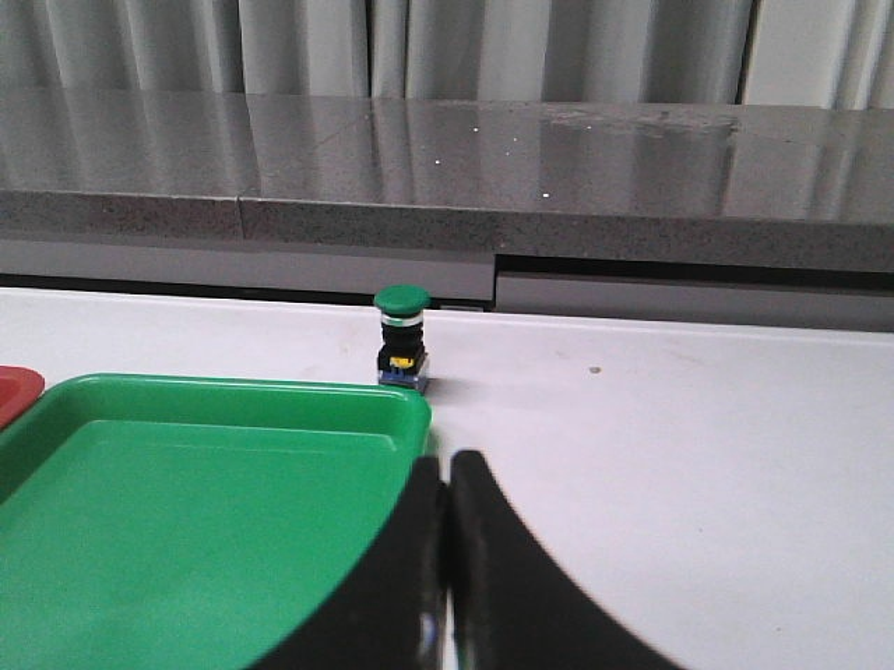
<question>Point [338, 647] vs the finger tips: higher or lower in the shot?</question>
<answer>Lower</answer>
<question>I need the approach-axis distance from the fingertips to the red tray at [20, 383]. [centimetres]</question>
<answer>30.3 centimetres</answer>
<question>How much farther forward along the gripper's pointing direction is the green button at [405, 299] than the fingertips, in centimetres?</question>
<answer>33.3 centimetres</answer>
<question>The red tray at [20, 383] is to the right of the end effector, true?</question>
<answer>No</answer>
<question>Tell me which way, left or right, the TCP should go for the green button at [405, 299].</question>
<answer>Left</answer>
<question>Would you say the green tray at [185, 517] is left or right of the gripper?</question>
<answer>Left</answer>
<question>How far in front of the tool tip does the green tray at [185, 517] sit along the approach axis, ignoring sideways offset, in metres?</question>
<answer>0.216 metres</answer>
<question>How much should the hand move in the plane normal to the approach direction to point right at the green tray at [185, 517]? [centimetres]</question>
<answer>14.3 centimetres left, 16.1 centimetres down</answer>
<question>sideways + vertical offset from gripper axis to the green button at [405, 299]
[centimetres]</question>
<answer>2.7 centimetres left, 7.6 centimetres down</answer>
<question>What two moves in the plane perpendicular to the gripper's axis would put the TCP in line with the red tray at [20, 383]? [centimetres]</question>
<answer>27.2 centimetres left, 12.1 centimetres down</answer>
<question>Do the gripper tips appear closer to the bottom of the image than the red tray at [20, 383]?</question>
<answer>Yes</answer>
